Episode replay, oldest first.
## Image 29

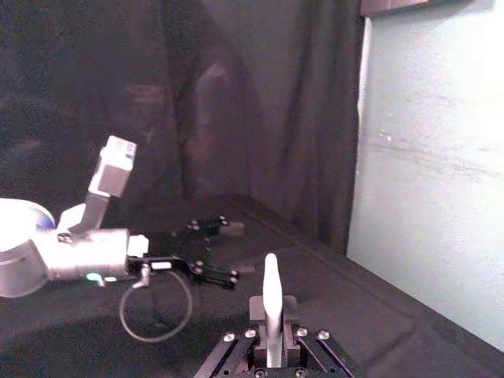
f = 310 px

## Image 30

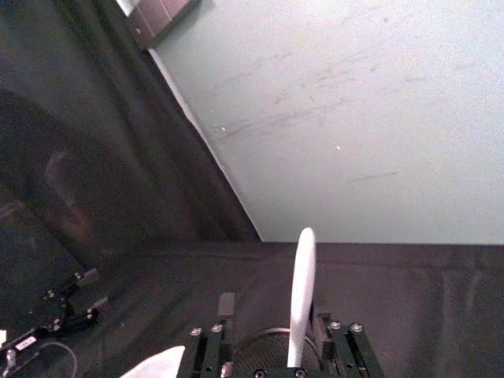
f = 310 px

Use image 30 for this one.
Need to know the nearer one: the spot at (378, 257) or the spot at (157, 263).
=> The spot at (378, 257).
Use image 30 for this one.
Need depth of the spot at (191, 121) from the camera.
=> 37.1 inches.
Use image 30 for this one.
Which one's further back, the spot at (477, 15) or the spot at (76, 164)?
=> The spot at (76, 164).
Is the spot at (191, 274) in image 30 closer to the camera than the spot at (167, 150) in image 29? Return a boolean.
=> True
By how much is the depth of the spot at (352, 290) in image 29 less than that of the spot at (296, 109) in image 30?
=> 9.1 inches.
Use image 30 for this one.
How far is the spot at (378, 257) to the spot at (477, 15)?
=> 15.2 inches.
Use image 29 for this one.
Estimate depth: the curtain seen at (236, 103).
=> 29.4 inches.
